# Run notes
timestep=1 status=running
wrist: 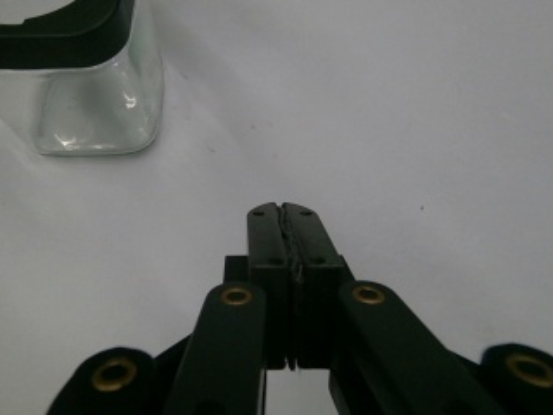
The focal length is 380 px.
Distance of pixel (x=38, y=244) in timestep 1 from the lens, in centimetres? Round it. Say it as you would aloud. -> Seventeen centimetres
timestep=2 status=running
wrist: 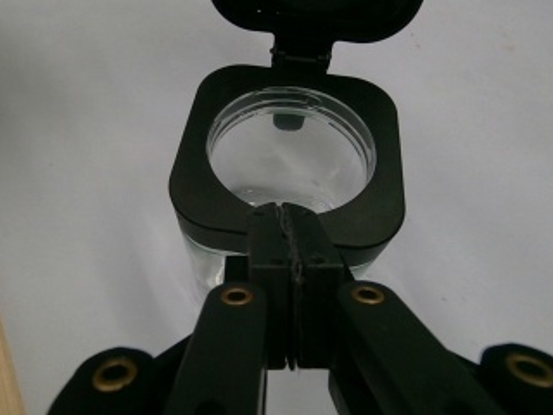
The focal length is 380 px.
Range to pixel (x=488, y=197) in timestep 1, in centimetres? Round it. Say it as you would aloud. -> Twenty-one centimetres
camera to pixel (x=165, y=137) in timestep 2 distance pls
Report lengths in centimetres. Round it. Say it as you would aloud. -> Twenty-three centimetres
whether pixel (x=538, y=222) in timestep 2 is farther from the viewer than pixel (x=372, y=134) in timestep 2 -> Yes
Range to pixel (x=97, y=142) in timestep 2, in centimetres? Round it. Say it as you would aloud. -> Twenty-two centimetres
